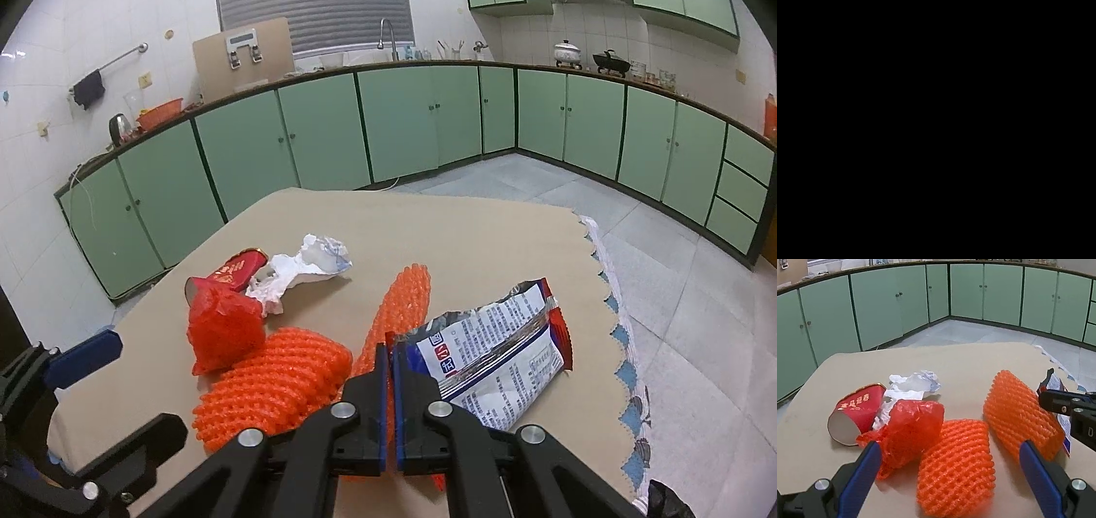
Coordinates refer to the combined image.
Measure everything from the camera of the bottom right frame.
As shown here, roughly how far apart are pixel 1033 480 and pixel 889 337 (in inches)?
76.90

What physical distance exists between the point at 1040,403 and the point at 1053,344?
2052mm

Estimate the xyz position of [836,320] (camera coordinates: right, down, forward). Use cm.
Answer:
(-78.7, -53.0, 140.2)

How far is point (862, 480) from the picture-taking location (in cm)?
8.9

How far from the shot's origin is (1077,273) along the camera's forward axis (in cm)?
141.7

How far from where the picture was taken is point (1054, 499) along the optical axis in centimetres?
6.6

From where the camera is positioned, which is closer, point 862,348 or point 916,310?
point 862,348

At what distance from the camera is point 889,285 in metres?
1.68

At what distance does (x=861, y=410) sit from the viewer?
0.813 feet

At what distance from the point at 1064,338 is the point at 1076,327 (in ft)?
0.62

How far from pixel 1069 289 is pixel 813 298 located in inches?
89.12

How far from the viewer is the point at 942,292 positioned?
7.675 feet

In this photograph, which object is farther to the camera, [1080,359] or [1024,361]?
[1080,359]

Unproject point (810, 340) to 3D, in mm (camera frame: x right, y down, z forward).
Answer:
(-932, -348, 1282)

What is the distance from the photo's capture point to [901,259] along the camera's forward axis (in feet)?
7.38

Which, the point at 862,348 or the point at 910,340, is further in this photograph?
the point at 910,340

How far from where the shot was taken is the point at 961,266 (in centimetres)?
214.6
